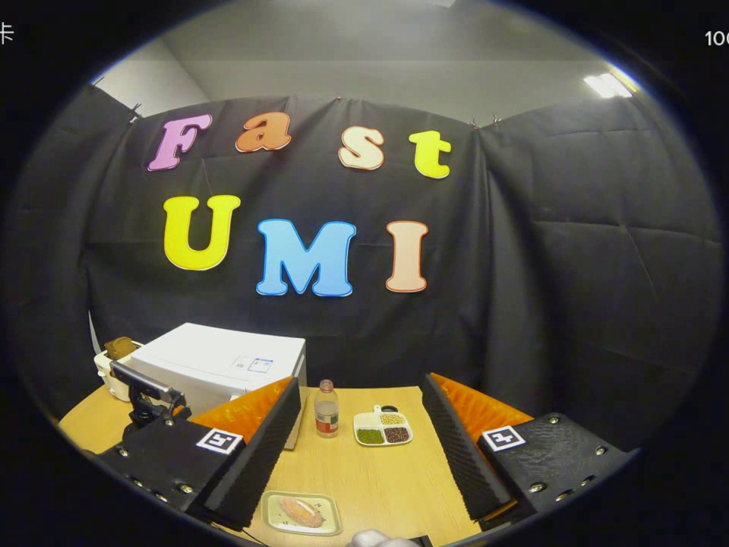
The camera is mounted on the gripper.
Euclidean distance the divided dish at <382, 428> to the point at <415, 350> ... 16.8 inches
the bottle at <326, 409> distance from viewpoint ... 18.9 inches
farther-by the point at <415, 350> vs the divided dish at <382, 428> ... 14.7 inches
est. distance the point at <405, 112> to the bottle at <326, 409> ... 49.7 inches
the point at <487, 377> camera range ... 27.2 inches
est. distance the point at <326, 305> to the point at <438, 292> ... 17.0 inches
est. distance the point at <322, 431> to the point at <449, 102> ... 62.8 inches
